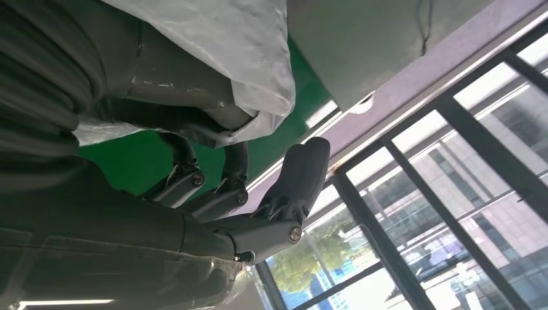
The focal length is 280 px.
Query: depth of the spot at pixel (323, 19)
Result: ~40.8 centimeters
Query: Camera distance of the spot at pixel (295, 30)?
Result: ~40.1 centimeters
Query: Please compute the straight-line distance between the spot at pixel (298, 36) and the spot at pixel (295, 30).
Result: ~1.3 centimeters
Query: Give me the depth of the spot at pixel (298, 36).
Result: ~41.3 centimeters
